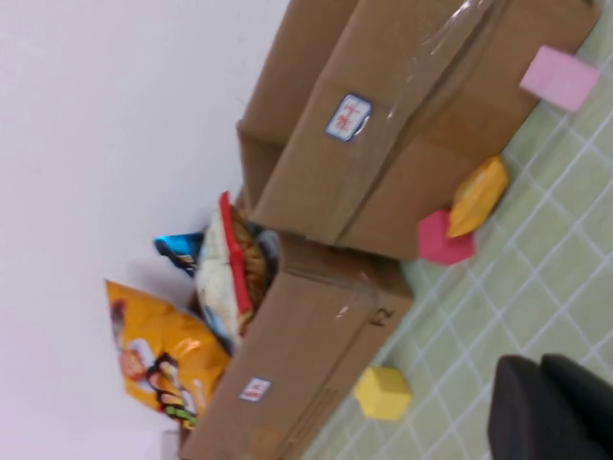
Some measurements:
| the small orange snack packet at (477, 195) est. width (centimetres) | 3.4 |
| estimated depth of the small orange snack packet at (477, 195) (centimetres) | 49.0 |
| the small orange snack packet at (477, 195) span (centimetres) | 7.6 |
